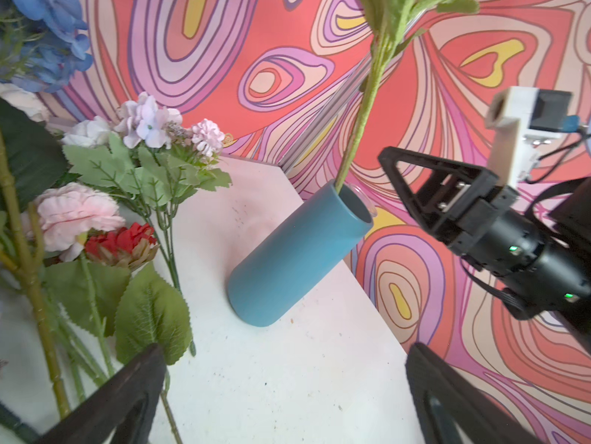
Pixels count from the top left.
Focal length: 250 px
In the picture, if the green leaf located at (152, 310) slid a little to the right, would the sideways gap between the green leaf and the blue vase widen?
no
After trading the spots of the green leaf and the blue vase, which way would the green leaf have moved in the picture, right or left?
right
